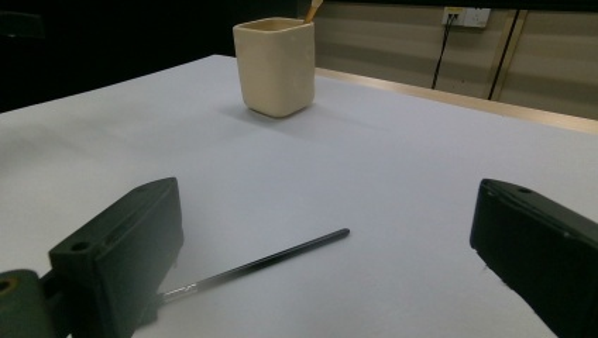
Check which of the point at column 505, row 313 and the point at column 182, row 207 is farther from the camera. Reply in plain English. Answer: The point at column 182, row 207 is deeper.
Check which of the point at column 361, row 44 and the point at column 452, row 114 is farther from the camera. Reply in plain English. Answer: The point at column 361, row 44 is deeper.
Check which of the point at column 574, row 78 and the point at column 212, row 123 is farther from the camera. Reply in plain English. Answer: The point at column 574, row 78 is deeper.
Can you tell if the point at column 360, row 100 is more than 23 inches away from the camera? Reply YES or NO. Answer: NO
